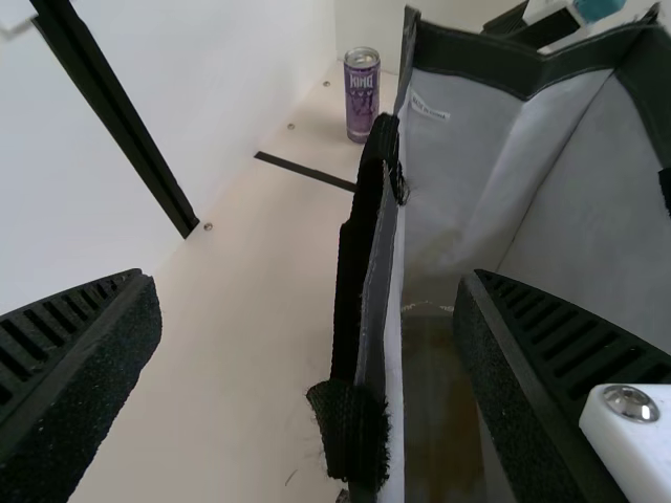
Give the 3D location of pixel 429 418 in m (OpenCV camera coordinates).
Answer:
(0.110, 0.204, 0.478)

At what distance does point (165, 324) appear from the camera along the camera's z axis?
0.569 meters

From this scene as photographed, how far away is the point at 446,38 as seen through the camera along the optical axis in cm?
20.8

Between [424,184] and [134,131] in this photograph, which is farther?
[134,131]

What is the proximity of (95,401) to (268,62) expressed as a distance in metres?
0.678

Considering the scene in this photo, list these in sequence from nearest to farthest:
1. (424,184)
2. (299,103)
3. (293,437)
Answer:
(424,184) < (293,437) < (299,103)

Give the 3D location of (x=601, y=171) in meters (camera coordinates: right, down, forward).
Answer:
(0.160, -0.044, 0.244)

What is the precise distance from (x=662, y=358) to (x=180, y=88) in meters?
0.569

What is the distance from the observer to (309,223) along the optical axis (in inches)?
25.34

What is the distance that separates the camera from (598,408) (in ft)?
0.208

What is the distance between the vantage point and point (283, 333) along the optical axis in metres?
0.552

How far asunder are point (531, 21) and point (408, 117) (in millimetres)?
141

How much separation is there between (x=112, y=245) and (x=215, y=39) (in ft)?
1.005

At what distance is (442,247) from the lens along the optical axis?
0.372 m

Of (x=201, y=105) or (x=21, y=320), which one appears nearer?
(x=21, y=320)

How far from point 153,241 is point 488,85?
507 millimetres

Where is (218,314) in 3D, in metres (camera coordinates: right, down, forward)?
(-0.164, 0.098, 0.572)

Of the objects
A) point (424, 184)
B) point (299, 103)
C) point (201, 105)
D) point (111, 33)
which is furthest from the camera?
point (299, 103)

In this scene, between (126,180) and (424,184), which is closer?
(424,184)

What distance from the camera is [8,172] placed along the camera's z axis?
0.382m

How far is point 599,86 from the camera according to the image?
0.237m

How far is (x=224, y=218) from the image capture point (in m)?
0.660

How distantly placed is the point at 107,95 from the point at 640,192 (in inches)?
19.13
